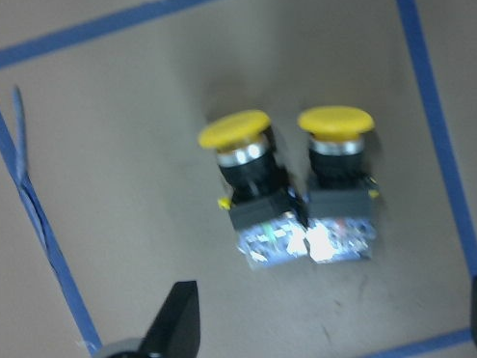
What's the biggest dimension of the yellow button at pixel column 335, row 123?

That's around 3.8 centimetres.

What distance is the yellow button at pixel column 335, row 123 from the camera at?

22.7 centimetres or so.

